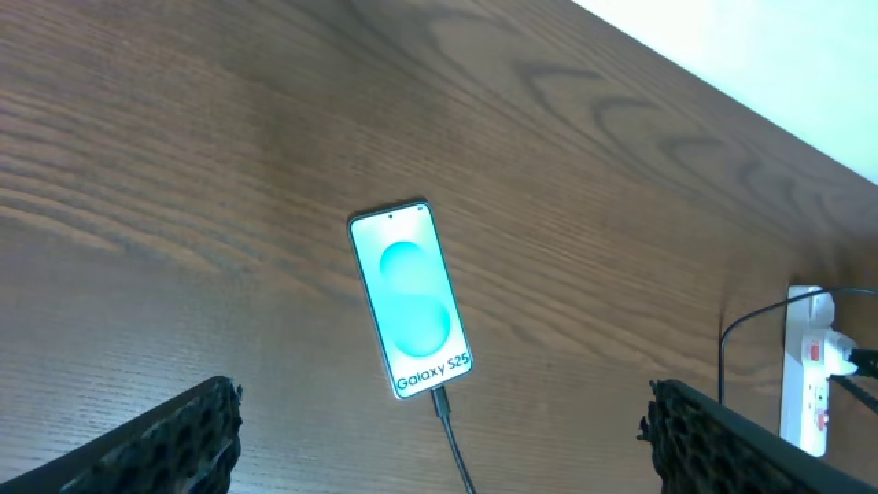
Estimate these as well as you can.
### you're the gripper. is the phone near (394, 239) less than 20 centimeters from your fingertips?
Nope

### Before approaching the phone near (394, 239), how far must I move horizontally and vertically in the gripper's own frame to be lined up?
Left 3.8 centimeters, then down 7.7 centimeters

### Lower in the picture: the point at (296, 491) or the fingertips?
The point at (296, 491)

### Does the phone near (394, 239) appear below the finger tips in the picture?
Nope

